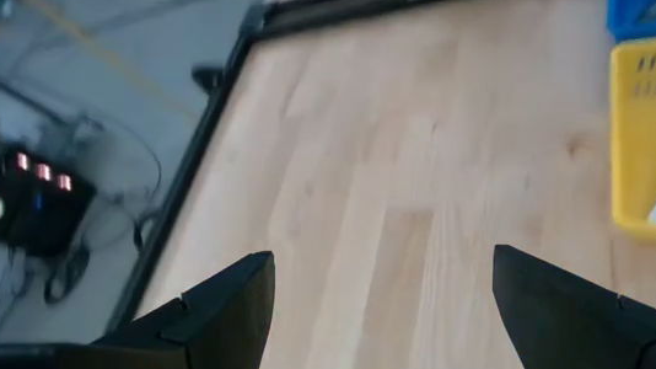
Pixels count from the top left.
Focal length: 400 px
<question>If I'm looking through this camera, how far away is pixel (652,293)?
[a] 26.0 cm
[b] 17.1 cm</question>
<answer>[a] 26.0 cm</answer>
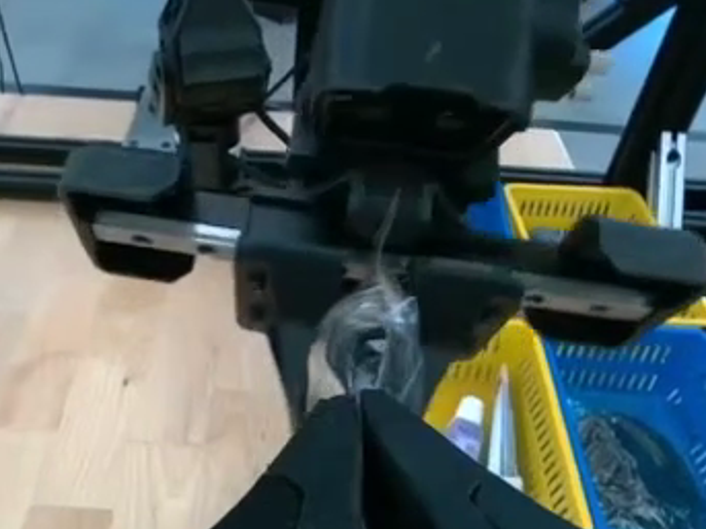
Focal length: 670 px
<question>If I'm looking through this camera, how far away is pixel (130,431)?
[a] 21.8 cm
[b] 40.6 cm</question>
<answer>[b] 40.6 cm</answer>
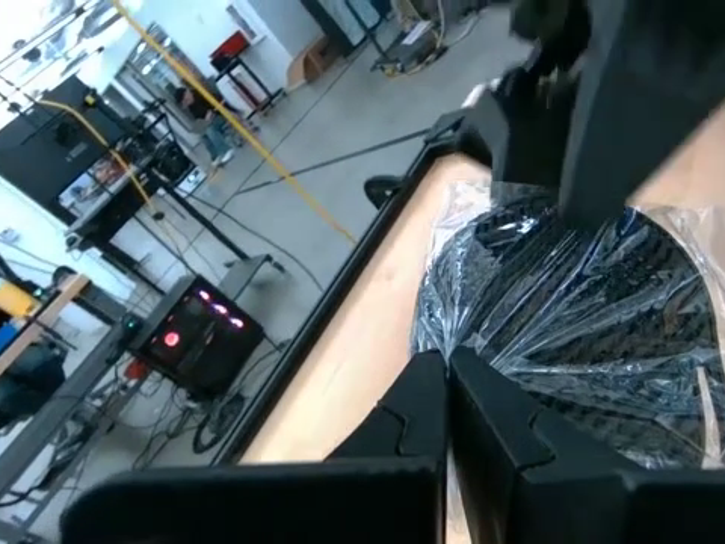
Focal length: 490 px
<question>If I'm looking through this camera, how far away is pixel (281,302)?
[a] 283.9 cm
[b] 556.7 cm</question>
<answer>[a] 283.9 cm</answer>
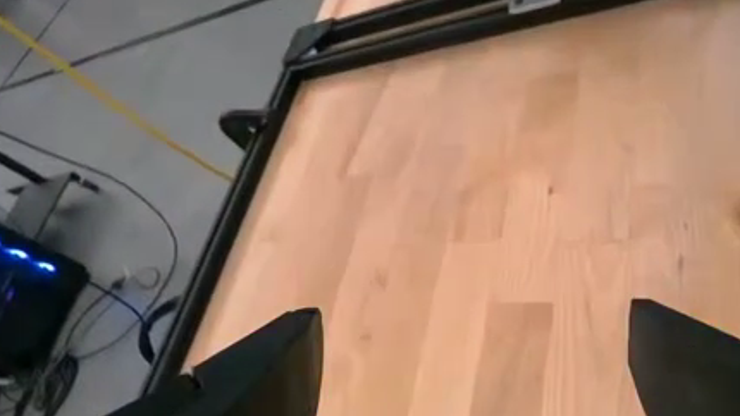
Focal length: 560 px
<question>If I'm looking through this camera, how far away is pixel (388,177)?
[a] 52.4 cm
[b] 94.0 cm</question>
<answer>[a] 52.4 cm</answer>
